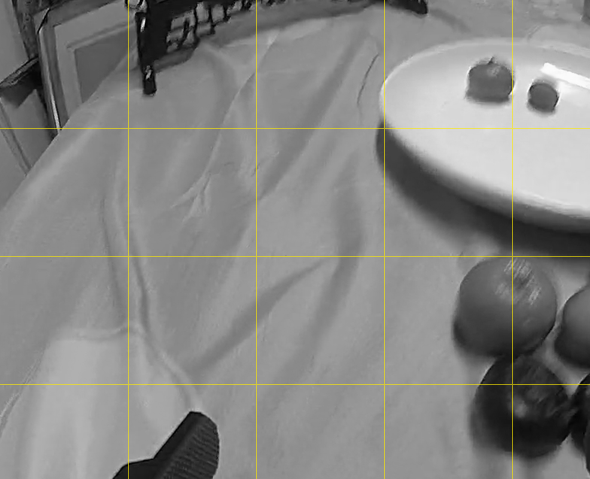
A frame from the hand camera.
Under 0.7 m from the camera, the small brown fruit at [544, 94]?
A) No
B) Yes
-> B
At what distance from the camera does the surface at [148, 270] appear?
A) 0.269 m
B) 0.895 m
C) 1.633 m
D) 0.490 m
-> A
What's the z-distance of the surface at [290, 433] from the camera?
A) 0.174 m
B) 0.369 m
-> A
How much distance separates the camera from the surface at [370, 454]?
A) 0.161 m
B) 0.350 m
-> A
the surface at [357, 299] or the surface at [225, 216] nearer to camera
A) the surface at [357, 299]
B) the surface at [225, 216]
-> A
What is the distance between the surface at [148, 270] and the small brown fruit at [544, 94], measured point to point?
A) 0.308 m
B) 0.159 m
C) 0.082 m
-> A
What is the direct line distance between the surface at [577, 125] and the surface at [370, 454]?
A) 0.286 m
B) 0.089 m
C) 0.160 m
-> A
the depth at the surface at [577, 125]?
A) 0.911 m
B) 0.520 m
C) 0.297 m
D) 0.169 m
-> C
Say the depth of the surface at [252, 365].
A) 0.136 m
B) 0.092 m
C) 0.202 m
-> C
